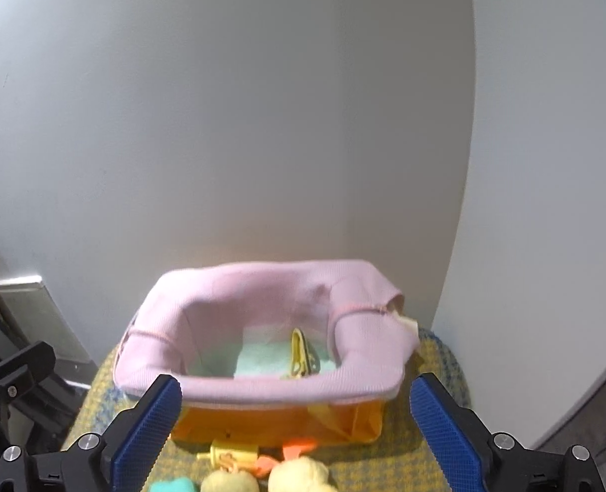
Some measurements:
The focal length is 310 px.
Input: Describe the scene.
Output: An orange basket with a pink fabric rim sits on a patterned woven surface against a plain pale wall. A yellow item lies inside it, and several colourful toy-like objects are in front. Two black gripper fingers with blue pads reach in from the lower left and right.
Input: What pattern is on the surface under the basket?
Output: It has a woven, checked-looking pattern in yellow and grey-blue.
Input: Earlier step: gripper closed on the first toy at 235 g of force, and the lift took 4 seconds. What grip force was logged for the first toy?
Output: 235 g
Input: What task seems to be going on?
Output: Putting toys into a fabric-lined basket
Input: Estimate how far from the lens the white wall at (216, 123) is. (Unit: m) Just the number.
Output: 0.396
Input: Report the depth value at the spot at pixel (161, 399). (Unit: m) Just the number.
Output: 0.083
